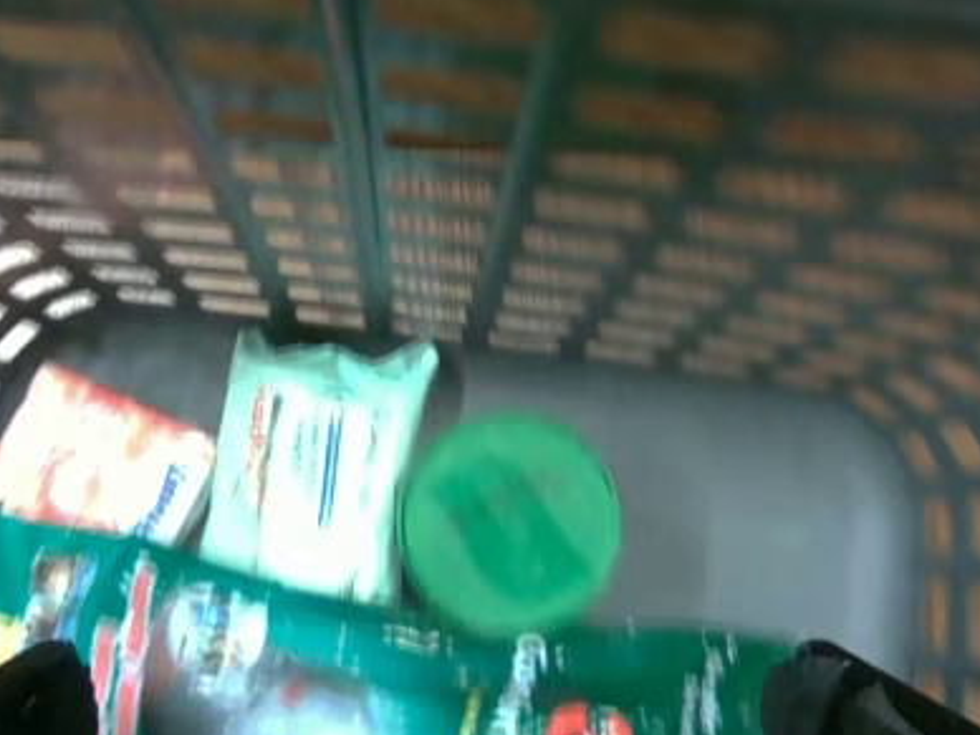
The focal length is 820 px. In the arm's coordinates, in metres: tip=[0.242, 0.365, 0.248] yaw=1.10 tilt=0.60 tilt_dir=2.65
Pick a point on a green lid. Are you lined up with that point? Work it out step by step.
Green lid: at (508, 503)
Going straight down, the gripper lands at: (428, 584)
Offset right in the picture: about 0.023 m
Offset up in the picture: about 0.023 m
Picture right, in the arm's axes = (cos(yaw), sin(yaw)) = (cos(1.10), sin(1.10)) = (0.454, 0.891)
Picture up, in the arm's axes = (-sin(yaw), cos(yaw)) = (-0.891, 0.454)
Move = offset right * picture right + offset up * picture up = 0.023 * (0.454, 0.891) + 0.023 * (-0.891, 0.454) = (-0.010, 0.031) m
Goal = tip + move = (0.242, 0.365) + (-0.010, 0.031) = (0.232, 0.396) m
Distance to move = sqrt((-0.010)^2 + 0.031^2) = 0.033 m
Lined up (within 0.02 m)? 0.033 >= 0.02, so no
